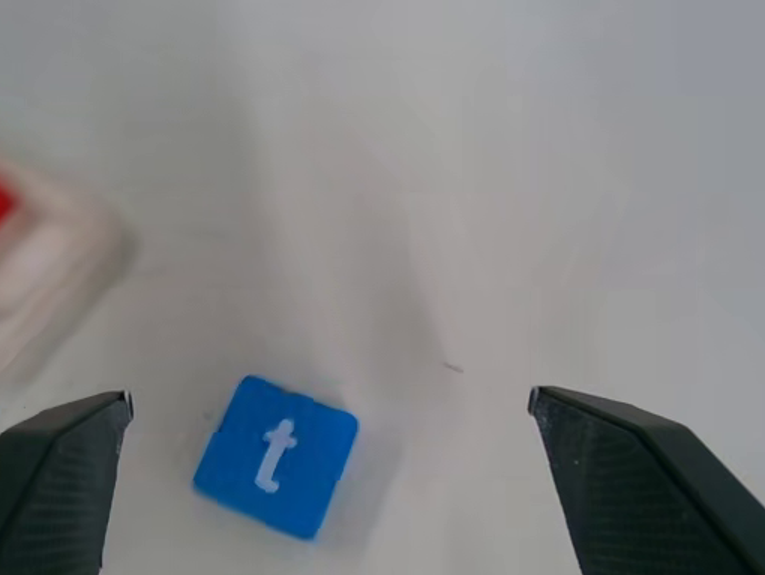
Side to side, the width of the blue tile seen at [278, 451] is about 0.033 m.
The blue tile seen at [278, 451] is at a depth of 0.146 m.
